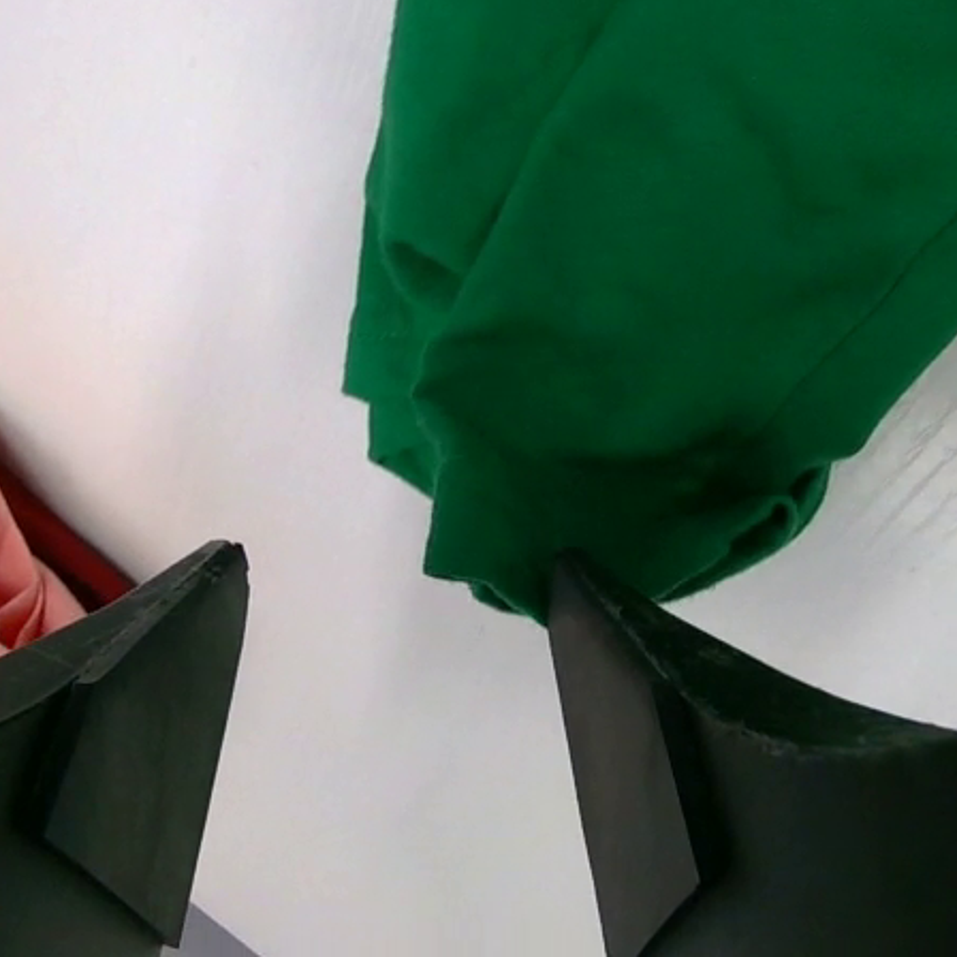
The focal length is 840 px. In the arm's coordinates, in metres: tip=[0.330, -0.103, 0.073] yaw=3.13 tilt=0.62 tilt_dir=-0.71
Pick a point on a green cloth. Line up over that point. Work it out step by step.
Green cloth: at (703, 182)
Where the gripper would land: (419, 518)
Offset right in the picture ≈ 0.038 m
Offset up in the picture ≈ 0.061 m
Picture right, in the arm's axes = (cos(yaw), sin(yaw)) = (cos(3.13), sin(3.13)) = (-1.000, 0.012)
Picture up, in the arm's axes = (-sin(yaw), cos(yaw)) = (-0.012, -1.000)
Move = offset right * picture right + offset up * picture up = 0.038 * (-1.000, 0.012) + 0.061 * (-0.012, -1.000) = (-0.039, -0.061) m
Target = tip + move = (0.330, -0.103) + (-0.039, -0.061) = (0.291, -0.164) m
Distance to move = sqrt((-0.039)^2 + (-0.061)^2) = 0.072 m
Already lined up (within 0.02 m)? 0.072 >= 0.02, so no
